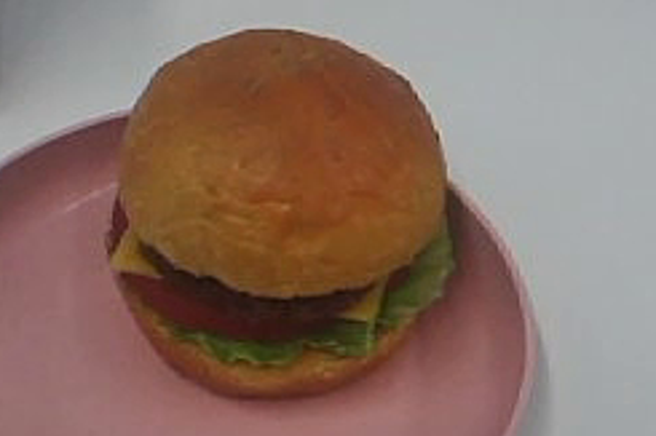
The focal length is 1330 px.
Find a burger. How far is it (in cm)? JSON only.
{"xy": [277, 226], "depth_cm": 38.7}
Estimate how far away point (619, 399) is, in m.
0.452
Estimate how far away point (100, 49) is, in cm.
57.2
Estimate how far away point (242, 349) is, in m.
0.423
